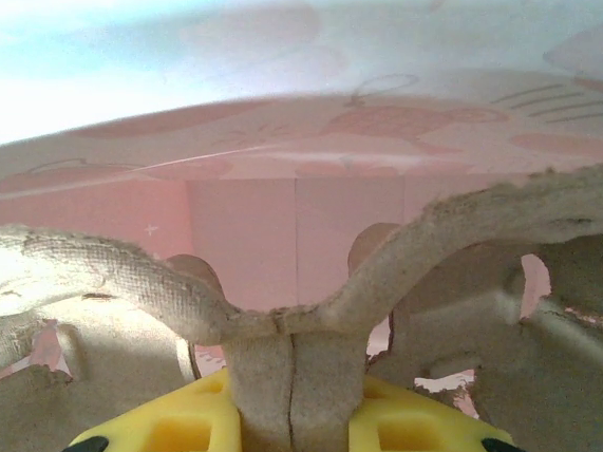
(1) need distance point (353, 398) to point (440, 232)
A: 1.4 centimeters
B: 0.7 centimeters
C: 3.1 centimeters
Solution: C
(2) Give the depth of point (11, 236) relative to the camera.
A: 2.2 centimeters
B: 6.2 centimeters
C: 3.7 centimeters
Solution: B
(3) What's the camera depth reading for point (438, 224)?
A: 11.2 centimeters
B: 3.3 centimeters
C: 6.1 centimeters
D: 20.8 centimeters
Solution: C
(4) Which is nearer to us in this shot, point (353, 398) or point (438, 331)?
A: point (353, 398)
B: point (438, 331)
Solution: A
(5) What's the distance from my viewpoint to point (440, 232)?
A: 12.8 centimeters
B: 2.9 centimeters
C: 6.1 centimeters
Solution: C
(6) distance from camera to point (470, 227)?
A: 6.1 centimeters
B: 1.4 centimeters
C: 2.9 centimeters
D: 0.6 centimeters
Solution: A
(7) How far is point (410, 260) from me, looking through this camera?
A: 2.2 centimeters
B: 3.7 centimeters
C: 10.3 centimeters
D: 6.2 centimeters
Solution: D
